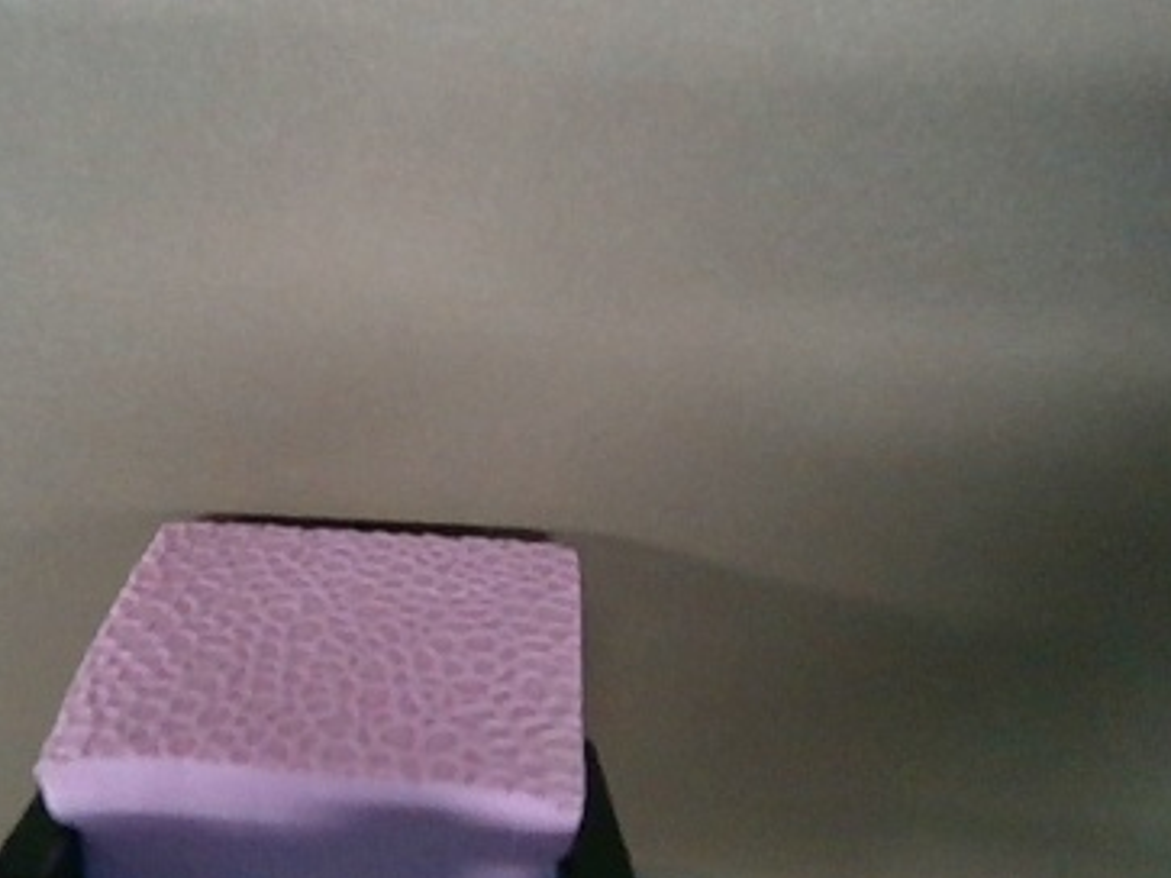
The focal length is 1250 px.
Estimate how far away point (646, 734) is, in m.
0.194
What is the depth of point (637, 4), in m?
0.160
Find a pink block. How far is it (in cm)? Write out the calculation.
Pixel: (317, 766)
Endpoints: (75, 826), (575, 826)
Size in the image = 575 − 75 = 500 px
True size ≈ 5.3 cm
Distance = focal length × true size ÷ size in the image = 1250 × 5.3 ÷ 500 = 13.2 cm
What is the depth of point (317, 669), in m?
0.144
